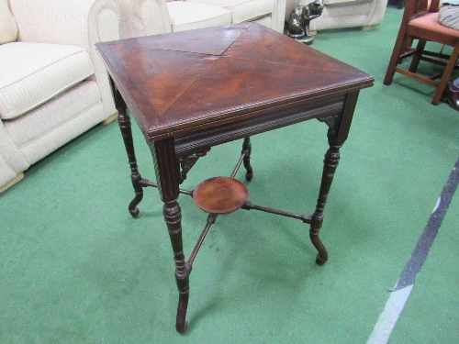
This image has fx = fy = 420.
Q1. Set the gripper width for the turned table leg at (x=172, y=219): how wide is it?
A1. around 4.4 cm

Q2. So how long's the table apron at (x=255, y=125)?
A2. around 45.5 cm

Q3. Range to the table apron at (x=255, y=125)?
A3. around 111.5 cm

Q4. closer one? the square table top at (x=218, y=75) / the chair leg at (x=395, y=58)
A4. the square table top

